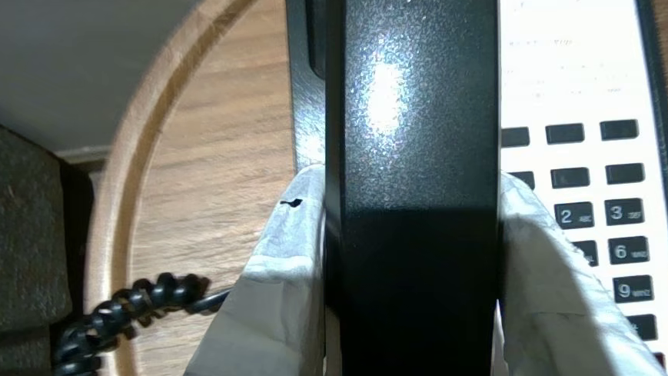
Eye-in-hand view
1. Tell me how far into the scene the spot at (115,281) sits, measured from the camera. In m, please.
~0.232 m.
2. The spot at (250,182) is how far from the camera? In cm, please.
~24.9 cm.
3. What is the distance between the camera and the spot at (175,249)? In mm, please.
~241 mm.
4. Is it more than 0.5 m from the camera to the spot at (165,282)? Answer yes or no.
No.
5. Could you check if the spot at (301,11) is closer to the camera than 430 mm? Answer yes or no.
Yes.
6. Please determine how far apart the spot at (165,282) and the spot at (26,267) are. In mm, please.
~506 mm.
